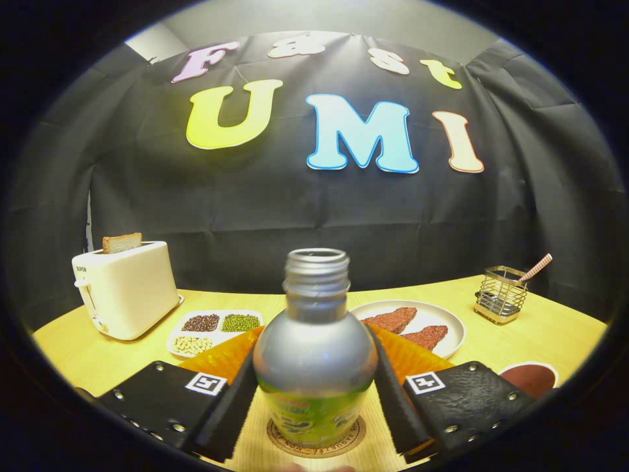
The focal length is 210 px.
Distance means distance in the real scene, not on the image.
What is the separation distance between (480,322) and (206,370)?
1.361ft

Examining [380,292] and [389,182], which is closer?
[380,292]

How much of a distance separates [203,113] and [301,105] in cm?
30.9

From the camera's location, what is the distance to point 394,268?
1.934 feet

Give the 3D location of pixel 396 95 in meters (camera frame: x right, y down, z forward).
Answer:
(0.293, -0.591, 0.575)

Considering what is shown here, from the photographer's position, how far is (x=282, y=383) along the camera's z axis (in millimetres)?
79

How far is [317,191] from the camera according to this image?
0.554m

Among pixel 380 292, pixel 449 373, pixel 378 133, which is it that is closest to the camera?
pixel 449 373

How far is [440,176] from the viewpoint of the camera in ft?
1.966

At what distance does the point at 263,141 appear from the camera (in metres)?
0.531

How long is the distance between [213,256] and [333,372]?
535mm

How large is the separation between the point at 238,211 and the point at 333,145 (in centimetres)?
33.2

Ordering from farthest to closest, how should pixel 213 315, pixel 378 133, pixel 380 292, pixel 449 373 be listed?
pixel 378 133
pixel 380 292
pixel 213 315
pixel 449 373

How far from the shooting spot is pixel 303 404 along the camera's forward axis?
0.250ft

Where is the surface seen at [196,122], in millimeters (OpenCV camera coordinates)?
(-365, -404, 501)

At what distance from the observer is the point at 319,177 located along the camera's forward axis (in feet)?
1.815

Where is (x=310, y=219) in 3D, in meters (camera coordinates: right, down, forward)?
(-0.011, -0.050, 0.555)

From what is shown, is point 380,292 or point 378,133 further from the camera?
point 378,133

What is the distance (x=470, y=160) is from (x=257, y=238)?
0.824 metres

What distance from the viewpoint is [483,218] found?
63.0 cm

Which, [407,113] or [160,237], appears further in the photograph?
[407,113]

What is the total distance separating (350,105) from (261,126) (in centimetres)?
29.0

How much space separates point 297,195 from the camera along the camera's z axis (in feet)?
1.801
